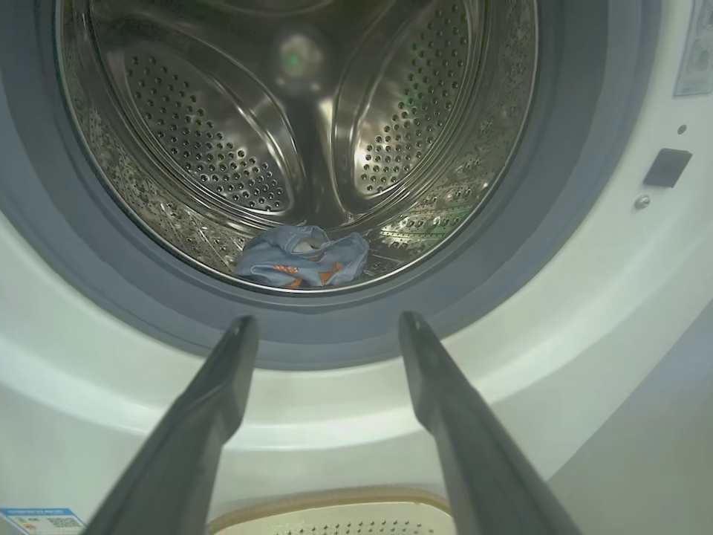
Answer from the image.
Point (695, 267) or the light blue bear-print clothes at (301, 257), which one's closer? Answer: Point (695, 267).
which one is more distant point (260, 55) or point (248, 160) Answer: Point (248, 160).
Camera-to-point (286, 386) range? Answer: 27.2cm.
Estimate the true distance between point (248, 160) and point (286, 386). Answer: 31.9cm.
